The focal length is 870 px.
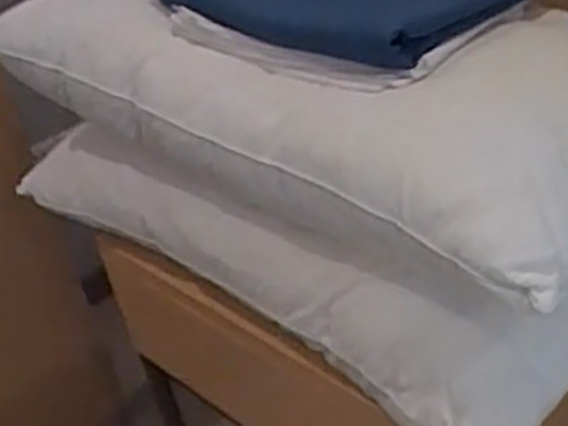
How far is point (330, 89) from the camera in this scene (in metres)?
0.730

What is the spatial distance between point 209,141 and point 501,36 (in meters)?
0.275

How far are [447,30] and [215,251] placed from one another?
30.1 cm

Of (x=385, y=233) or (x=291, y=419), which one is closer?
(x=385, y=233)

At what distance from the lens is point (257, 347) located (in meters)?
0.879

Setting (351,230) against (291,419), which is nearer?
(351,230)

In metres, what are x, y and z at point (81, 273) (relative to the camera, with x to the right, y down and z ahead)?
(-0.368, 0.110, 1.693)

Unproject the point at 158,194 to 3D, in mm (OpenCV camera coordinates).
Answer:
(-124, -19, 902)

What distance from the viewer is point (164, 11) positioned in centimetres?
85.3

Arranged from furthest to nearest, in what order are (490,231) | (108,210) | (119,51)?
1. (108,210)
2. (119,51)
3. (490,231)

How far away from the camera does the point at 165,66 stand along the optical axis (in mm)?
842

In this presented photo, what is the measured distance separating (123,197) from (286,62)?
26.7 centimetres

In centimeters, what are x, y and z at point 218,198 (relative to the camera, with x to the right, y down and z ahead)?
(-5.9, -1.3, 81.9)

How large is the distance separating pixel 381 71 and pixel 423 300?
18.9cm

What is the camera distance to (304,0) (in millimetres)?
779

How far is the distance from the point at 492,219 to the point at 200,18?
0.368 m

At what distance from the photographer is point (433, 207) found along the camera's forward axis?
617 mm

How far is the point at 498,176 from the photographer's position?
61.6cm

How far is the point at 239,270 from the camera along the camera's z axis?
82.3cm

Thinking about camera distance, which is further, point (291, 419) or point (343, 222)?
point (291, 419)

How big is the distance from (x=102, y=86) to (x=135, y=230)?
170 millimetres

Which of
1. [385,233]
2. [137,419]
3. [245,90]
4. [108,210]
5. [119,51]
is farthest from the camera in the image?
[137,419]

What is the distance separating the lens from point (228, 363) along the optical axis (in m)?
0.947
